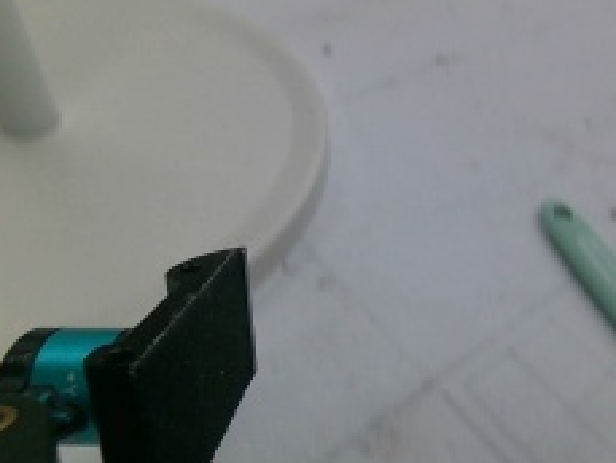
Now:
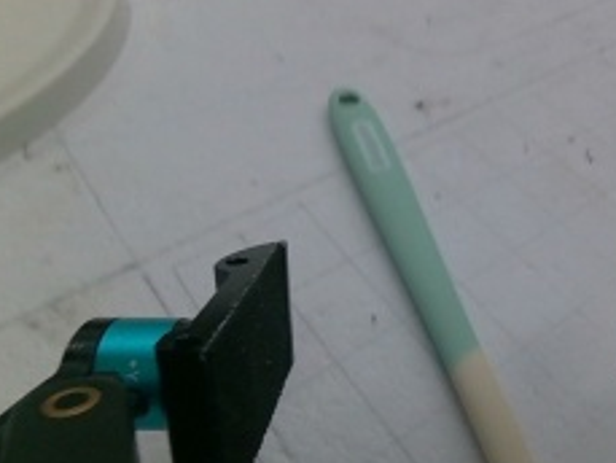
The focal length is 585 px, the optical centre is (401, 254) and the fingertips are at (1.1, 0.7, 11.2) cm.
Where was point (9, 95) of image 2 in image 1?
[271, 213]
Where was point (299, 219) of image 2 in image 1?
[555, 333]
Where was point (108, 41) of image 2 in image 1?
[327, 154]
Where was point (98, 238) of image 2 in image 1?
[387, 356]
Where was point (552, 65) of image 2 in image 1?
out of view
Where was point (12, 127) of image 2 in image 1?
[279, 245]
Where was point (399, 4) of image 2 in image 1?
[557, 107]
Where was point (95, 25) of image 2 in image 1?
[319, 141]
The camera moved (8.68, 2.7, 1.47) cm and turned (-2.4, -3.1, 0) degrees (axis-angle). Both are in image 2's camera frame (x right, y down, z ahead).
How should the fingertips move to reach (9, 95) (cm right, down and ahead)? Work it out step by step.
Match in image 1: (271, 213)
Lens distortion: small
Corrected for the turn = (271, 213) rotated by (2.4, 3.1, 0) degrees = (303, 189)
Parallax in x = 303 - 9 = 294 px
Pixels from centre = 303 - 401 = -98 px
Depth = (focal length · move right - pixels from centre · move ahead) / parallax = (585 · 8.68 - (-98) · 1.47) / 294 = (5077.8 - (-144.06)) / 294 = 5221.86 / 294 = 17.8 cm
Right of the camera ≈ -12.1 cm
Down from the camera ≈ -4.9 cm
From the fingertips = (right, down, depth) - fingertips = (-12.1, -4.9, 17.8) - (1.1, 0.7, 11.2) = (-13.2, -5.6, 6.6) cm
Would closing now pinch that exact spot? no
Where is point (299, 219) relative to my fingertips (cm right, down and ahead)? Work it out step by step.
Match in image 1: (555, 333)
Lens distortion: small
Corrected for the turn = (555, 333) rotated by (2.4, 3.1, 0) degrees = (589, 309)
Parallax in x = 589 - 299 = 290 px
Pixels from centre = 589 - 401 = 188 px
Depth = (focal length · move right - pixels from centre · move ahead) / parallax = (585 · 8.68 - 188 · 1.47) / 290 = (5077.8 - 276.36) / 290 = 4801.44 / 290 = 16.6 cm
Right of the camera = (x - centre x) · depth / focal length = (299 - 401) · 16.6 / 585 = -2.9 cm
Down from the camera = (y - centre y) · depth / focal length = (219 - 254) · 16.6 / 585 = -1.0 cm
From the fingertips = (right, down, depth) - fingertips = (-2.9, -1.0, 16.6) - (1.1, 0.7, 11.2) = (-4.0, -1.7, 5.4) cm
Would closing now pinch that exact spot? no
